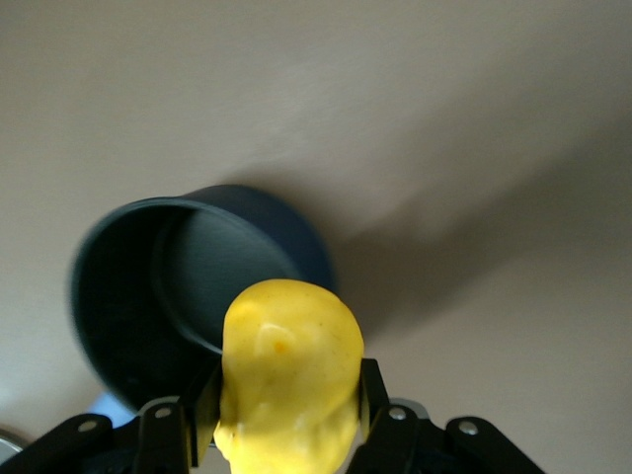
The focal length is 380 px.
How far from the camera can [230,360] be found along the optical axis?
0.142 m

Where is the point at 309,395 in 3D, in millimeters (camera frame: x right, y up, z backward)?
(-3, -55, -133)

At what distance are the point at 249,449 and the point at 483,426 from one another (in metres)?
0.079

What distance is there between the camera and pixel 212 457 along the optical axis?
14.40 inches

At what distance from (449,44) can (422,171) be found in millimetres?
76

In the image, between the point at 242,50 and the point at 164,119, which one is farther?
the point at 164,119

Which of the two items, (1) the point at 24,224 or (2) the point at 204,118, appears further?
(1) the point at 24,224

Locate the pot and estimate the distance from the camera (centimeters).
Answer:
[189,286], 31.3 centimeters

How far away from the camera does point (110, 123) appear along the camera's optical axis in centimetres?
29.4

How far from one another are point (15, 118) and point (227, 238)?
0.676ft

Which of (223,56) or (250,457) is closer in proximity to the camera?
(250,457)

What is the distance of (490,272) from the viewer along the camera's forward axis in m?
0.259

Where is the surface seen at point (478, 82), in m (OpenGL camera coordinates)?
(0.096, 0.094, -0.229)

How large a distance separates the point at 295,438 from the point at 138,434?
2.02 inches

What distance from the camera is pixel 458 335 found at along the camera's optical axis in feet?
0.906

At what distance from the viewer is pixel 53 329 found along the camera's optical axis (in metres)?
0.371

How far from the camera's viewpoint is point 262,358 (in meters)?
0.135

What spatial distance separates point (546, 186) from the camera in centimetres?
23.6

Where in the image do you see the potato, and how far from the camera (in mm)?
[289, 375], 133 mm
